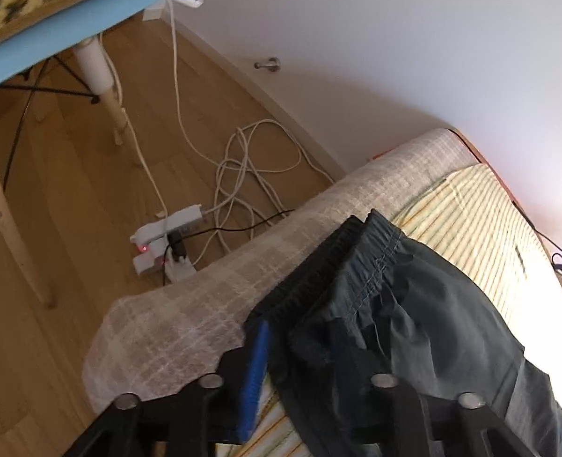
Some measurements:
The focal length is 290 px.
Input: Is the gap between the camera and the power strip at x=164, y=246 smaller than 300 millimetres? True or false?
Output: False.
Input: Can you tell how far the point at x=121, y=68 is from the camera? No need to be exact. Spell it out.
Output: Seven hundred twenty-eight millimetres.
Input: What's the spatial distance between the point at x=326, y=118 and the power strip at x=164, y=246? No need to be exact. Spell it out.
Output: Five hundred thirty millimetres.
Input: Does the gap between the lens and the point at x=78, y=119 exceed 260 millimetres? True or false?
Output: True.
